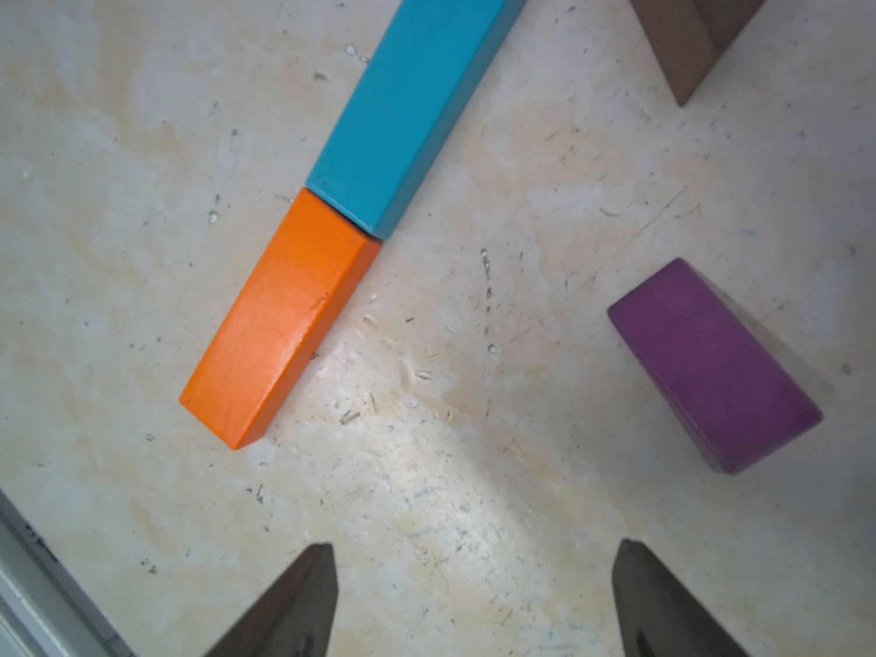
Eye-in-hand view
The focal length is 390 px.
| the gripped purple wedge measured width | 3.1 centimeters |
